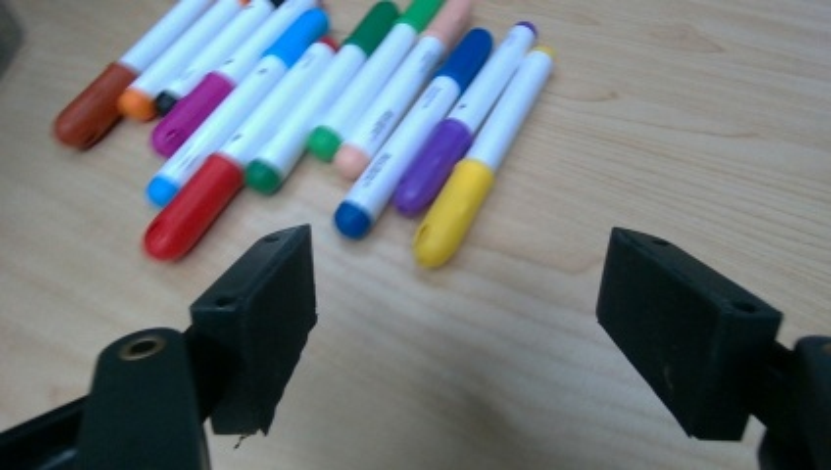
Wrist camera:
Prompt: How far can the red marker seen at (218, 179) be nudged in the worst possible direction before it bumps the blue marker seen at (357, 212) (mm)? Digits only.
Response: 43

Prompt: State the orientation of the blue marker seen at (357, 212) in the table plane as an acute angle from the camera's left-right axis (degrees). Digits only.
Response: 63

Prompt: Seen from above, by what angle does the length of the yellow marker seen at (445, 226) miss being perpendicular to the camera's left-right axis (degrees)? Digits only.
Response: 28

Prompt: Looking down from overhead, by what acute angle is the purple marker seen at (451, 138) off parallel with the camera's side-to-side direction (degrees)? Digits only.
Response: 61

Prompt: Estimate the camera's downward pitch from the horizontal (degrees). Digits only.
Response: 59

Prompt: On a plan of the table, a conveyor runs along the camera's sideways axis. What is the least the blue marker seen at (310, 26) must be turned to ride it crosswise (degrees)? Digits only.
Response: 23

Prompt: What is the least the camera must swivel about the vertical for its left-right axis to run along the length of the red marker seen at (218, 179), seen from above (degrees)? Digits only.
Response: 67

